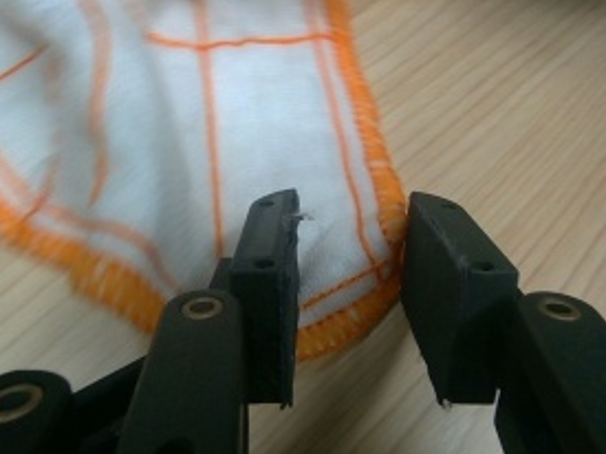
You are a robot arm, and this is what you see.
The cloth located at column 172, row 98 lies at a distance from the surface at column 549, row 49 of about 12 cm.
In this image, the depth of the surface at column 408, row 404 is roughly 10 cm.
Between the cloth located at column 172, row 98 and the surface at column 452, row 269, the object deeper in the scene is the cloth located at column 172, row 98.
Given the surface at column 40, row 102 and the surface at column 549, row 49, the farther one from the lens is the surface at column 549, row 49.
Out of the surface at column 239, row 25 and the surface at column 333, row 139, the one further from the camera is the surface at column 239, row 25.
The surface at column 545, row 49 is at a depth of 15 cm.
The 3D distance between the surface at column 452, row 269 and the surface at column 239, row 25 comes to 10 cm.
